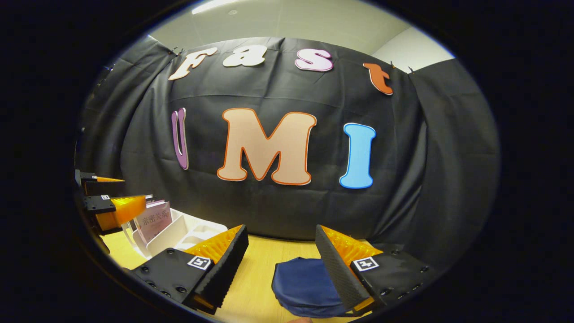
1. Looking at this photo, what's the depth of pixel (x=250, y=119), in inches? Format: JSON
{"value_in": 19.7}
2. Quick check: how far is pixel (x=222, y=95) from pixel (x=276, y=159), in inches? Format: JSON
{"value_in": 15.3}
3. Q: distance between pixel (x=211, y=218) and pixel (x=342, y=229), in inches? Format: JSON
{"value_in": 23.9}
